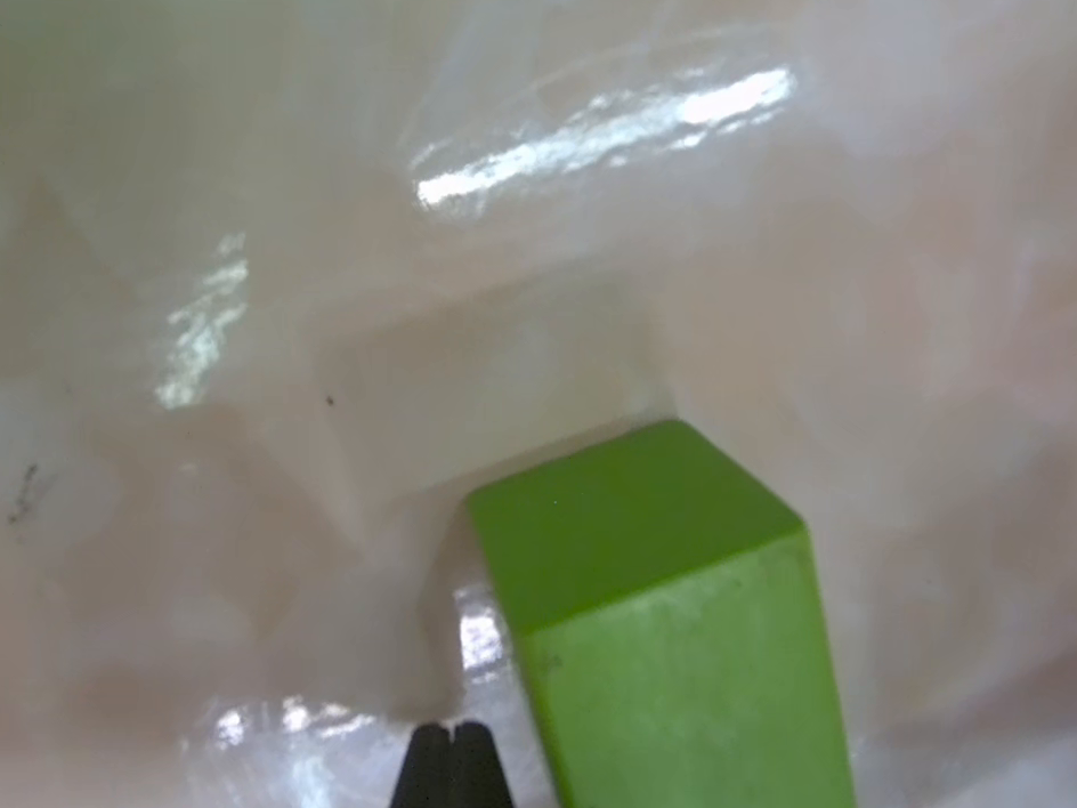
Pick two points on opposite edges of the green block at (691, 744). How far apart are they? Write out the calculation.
Actual size ~ 3.0 cm
Edge pixels: (556, 785), (837, 700)
Size in the image = sqrt((837 - 556)**2 + (785 - 700)**2) = 294 px
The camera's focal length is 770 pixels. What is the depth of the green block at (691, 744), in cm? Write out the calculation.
Distance from the camera = focal length * actual size / size in the image = 770 * 3.0 / 294 = 7.9 cm
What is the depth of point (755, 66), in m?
0.092
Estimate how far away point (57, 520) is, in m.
0.091
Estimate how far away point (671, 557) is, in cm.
7.5
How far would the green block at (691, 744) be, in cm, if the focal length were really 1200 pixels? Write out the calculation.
Distance from the camera = focal length * actual size / size in the image = 1200 * 3.0 / 294 = 12.2 cm
